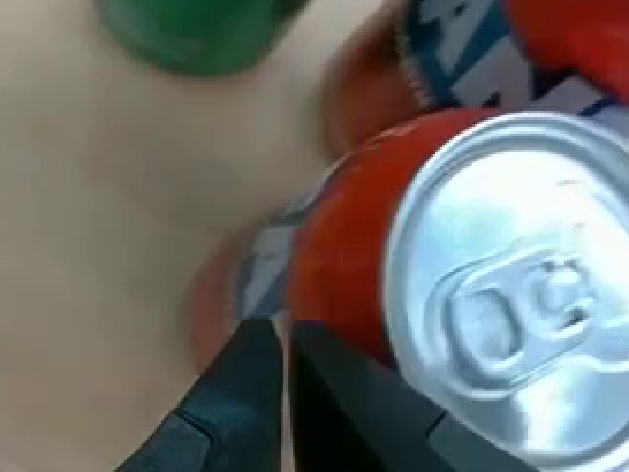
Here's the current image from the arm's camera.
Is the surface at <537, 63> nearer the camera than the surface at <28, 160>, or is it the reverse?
the surface at <537, 63>

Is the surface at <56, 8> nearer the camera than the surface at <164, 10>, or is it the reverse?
the surface at <164, 10>

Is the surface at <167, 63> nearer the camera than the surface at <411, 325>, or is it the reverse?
the surface at <411, 325>

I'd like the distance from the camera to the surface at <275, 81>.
23.4 centimetres

